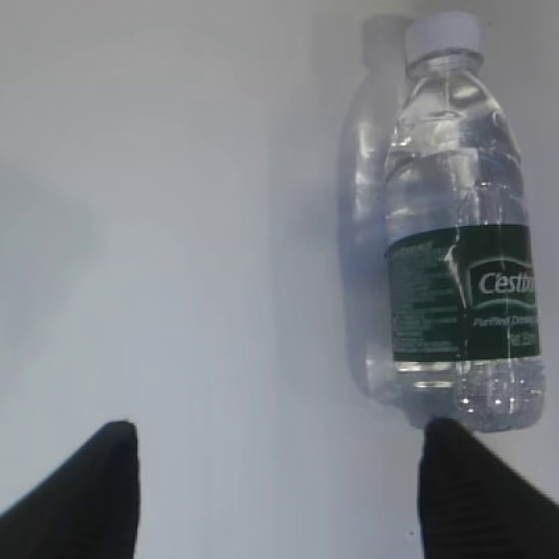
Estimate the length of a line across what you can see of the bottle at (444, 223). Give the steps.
Actual span ~ 5.7 cm
Edges: (387, 229), (526, 216)
Span in the image = sqrt((526 - 387)**2 + (229 - 216)**2) = 140 px
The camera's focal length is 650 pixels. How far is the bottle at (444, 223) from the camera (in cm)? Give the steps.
Depth = focal length * actual span / span in the image = 650 * 5.7 / 140 = 26.5 cm
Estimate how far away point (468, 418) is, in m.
0.260
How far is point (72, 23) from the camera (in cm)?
31.0
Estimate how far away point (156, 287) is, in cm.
30.7
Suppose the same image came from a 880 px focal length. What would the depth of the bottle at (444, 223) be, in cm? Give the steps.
Depth = focal length * actual span / span in the image = 880 * 5.7 / 140 = 35.8 cm
